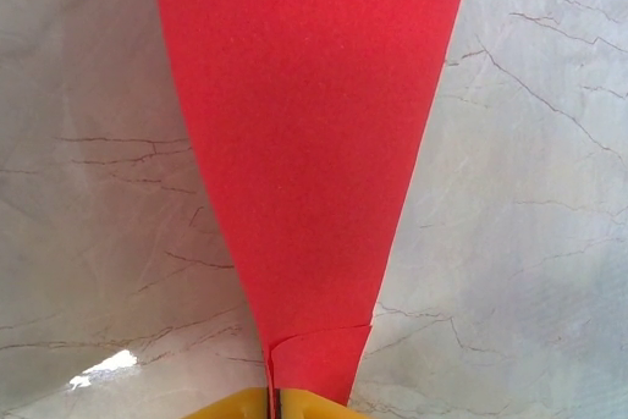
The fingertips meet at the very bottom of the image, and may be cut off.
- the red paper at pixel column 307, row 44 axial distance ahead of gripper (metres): 0.042
